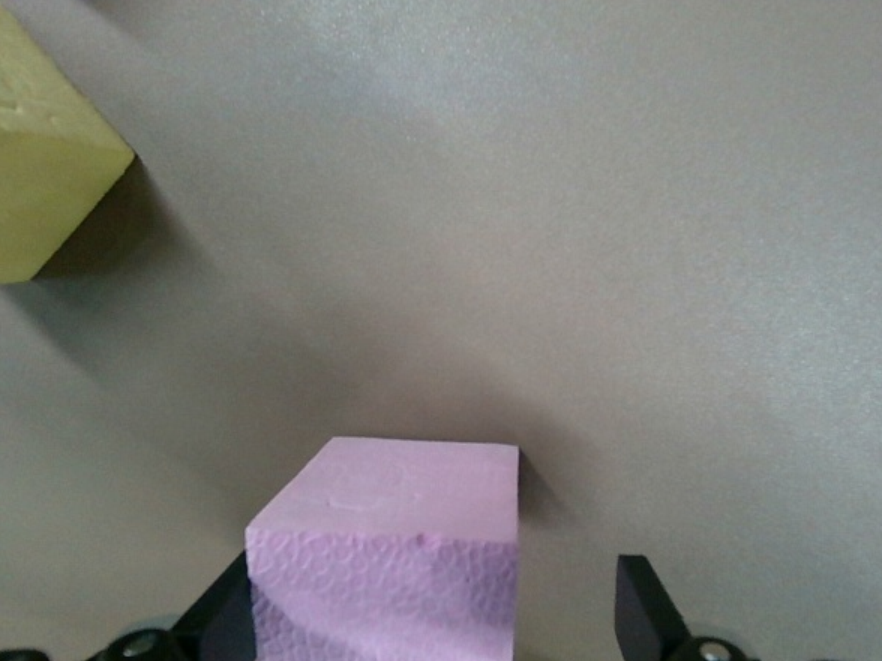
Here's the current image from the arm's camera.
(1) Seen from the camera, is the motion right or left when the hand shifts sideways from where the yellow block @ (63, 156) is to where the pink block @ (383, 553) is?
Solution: Right
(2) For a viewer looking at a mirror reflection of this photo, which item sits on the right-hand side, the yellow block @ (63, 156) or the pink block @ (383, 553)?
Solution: The yellow block
